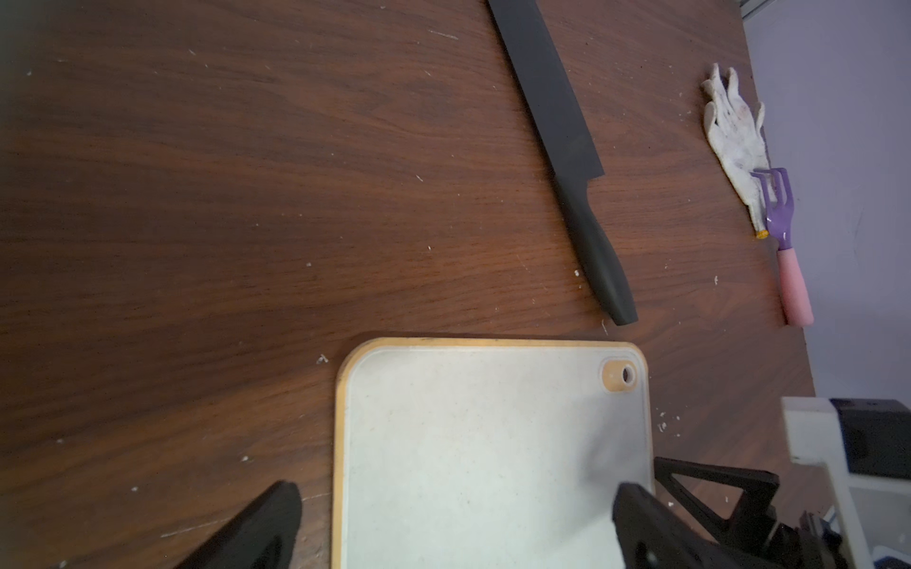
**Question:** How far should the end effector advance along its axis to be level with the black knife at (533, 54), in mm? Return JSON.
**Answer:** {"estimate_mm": 248}

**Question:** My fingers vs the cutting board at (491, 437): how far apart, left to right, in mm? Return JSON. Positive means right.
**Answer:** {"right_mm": 23}

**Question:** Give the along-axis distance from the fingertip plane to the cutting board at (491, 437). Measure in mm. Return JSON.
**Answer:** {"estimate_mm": 83}

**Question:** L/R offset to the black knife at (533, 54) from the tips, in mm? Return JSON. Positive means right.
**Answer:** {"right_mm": 61}

